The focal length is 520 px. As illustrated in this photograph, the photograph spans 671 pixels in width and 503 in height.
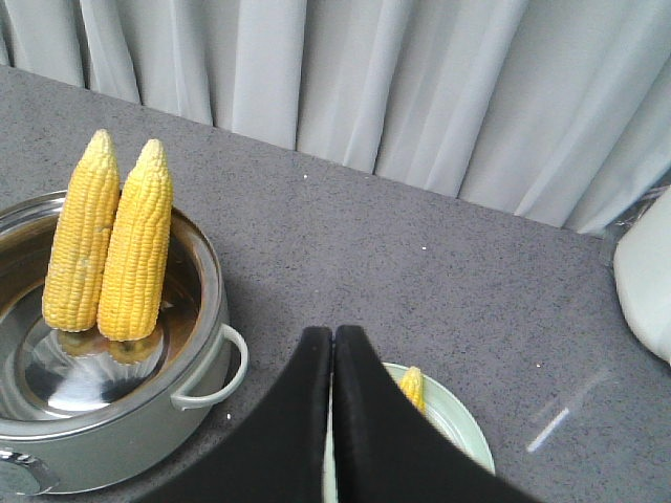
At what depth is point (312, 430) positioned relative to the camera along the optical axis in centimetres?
7.5

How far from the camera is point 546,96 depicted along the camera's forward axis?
0.632m

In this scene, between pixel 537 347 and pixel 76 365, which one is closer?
pixel 76 365

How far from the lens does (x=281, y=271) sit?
61.3cm

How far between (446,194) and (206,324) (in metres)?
0.445

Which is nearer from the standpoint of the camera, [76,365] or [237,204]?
[76,365]

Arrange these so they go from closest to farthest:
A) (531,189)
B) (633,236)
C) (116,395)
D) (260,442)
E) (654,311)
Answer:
(260,442) < (116,395) < (654,311) < (633,236) < (531,189)

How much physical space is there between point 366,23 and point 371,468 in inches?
24.79

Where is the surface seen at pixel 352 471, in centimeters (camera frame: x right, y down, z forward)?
(0.3, 3.0, 6.8)

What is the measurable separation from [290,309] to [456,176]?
313 millimetres

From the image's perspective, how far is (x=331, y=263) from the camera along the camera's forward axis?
632mm

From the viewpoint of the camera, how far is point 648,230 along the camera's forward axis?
0.608 meters

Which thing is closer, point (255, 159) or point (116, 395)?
point (116, 395)

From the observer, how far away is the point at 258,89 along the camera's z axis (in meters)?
0.714

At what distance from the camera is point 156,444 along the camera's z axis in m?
0.406

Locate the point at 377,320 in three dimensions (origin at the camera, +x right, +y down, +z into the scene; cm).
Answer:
(5.3, 9.5, 58.7)

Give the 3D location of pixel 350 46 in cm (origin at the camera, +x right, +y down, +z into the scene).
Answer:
(2.4, -23.7, 65.1)

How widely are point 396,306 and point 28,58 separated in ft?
2.168

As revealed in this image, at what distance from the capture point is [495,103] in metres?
0.647

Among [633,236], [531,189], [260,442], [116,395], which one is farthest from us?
[531,189]

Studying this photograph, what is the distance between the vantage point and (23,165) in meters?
0.682

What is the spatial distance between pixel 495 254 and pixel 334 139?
27.5 centimetres

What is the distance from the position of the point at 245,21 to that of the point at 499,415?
0.536 m
